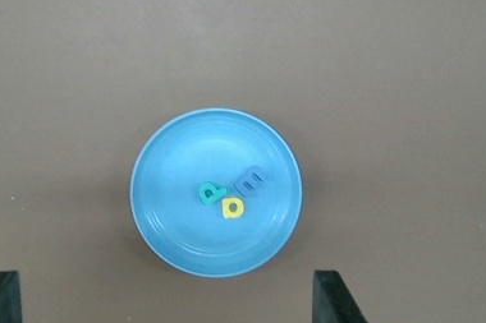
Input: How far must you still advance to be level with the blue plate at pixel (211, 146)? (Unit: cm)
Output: 42.1 cm
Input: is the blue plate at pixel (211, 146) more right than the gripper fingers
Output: yes
